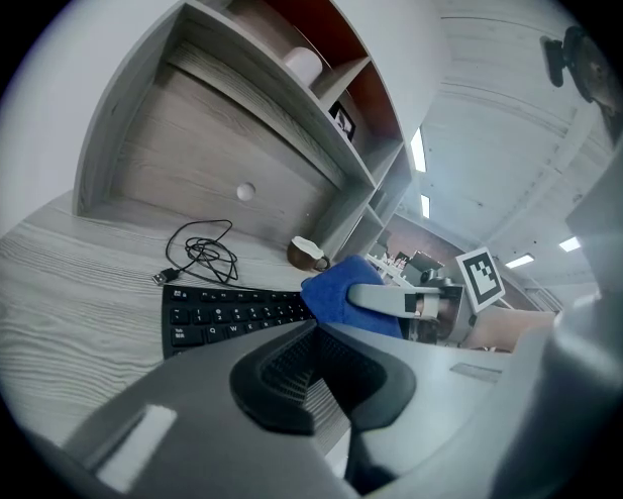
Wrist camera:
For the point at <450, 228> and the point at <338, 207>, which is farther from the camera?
point at <450, 228>
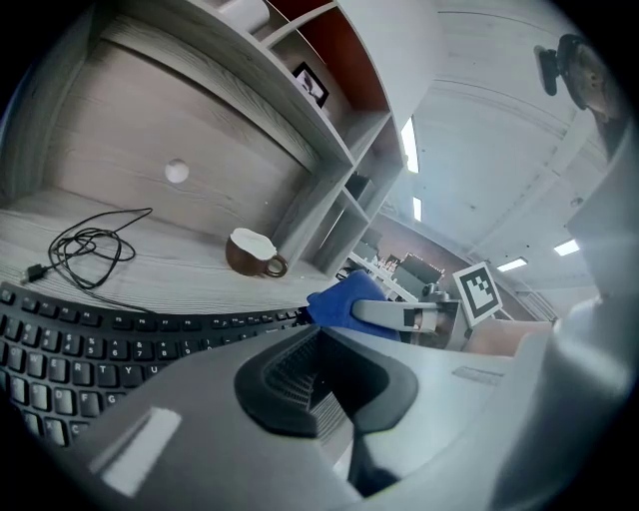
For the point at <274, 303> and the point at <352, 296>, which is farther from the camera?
point at <274, 303>
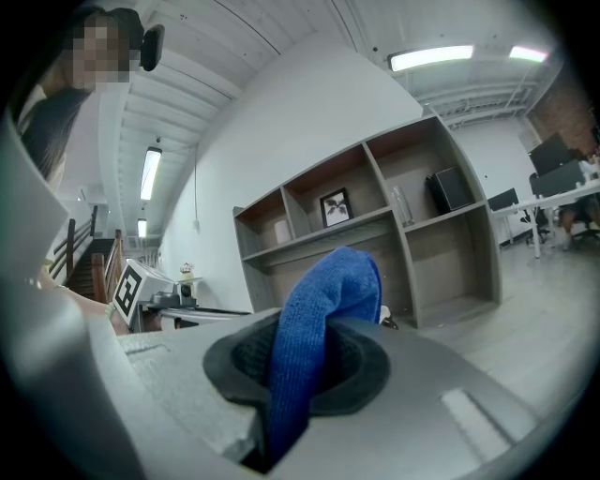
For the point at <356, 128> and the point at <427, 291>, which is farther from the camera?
point at <356, 128>
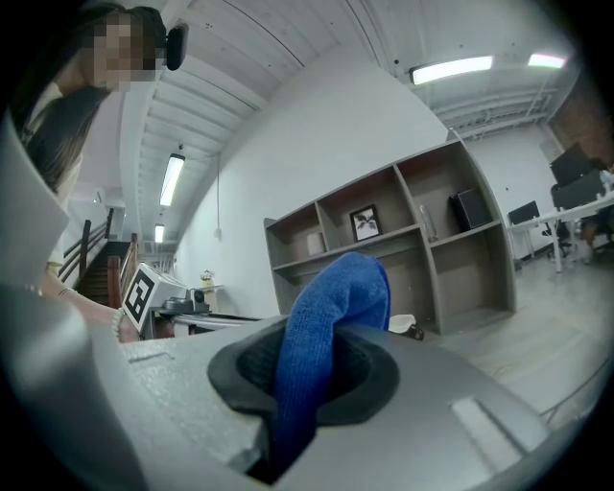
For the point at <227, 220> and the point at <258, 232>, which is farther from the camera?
point at <227, 220>
